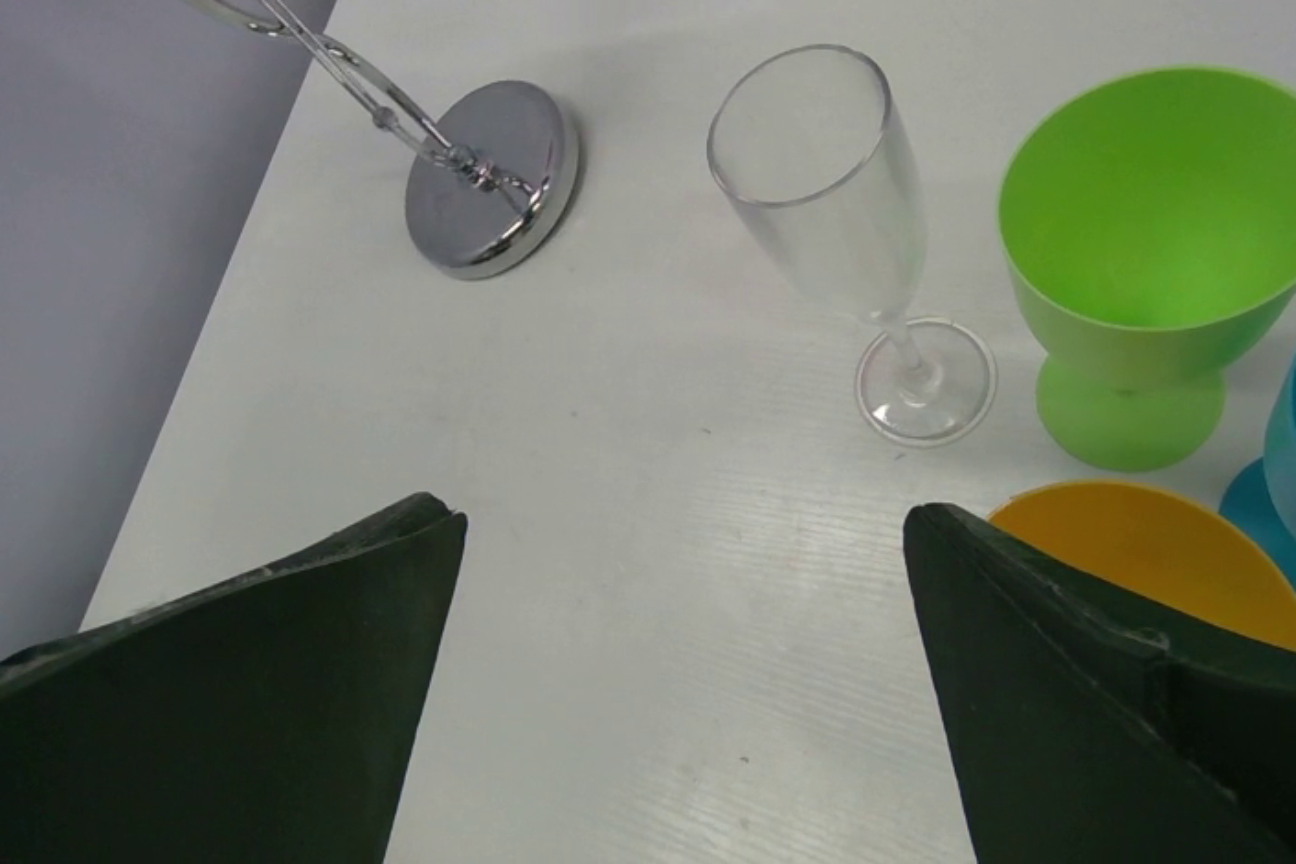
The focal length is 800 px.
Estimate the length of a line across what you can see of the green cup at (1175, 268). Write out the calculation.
Actual size ~ 8.2 cm
Opposite edges: (1010, 166), (1269, 327)
Apparent size = sqrt((1269 - 1010)**2 + (327 - 166)**2) = 305 px
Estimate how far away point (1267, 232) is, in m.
0.23
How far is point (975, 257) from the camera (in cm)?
40.6
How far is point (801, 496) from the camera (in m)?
0.41
